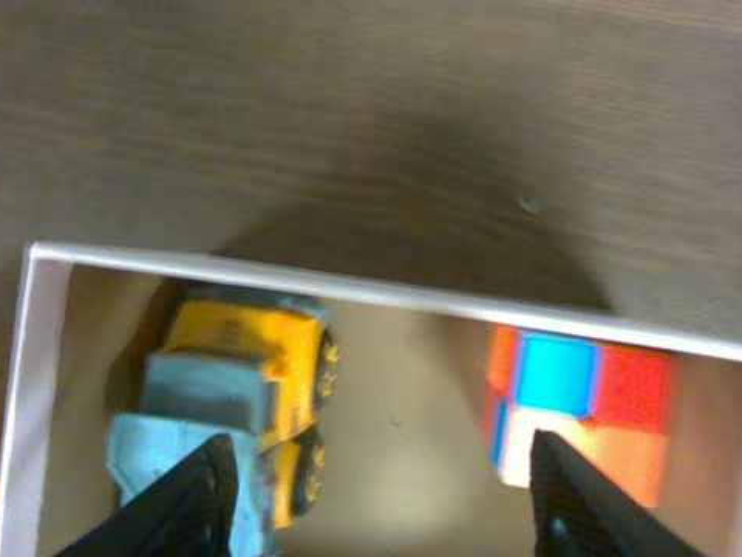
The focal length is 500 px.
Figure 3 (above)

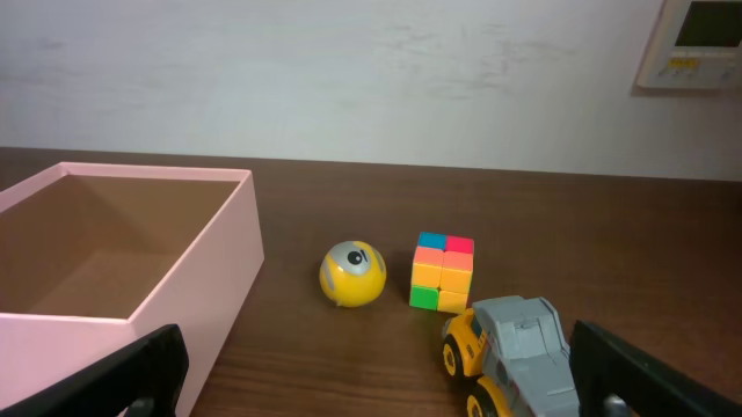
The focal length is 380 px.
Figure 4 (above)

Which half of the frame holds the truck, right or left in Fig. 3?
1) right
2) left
2
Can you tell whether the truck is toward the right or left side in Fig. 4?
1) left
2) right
2
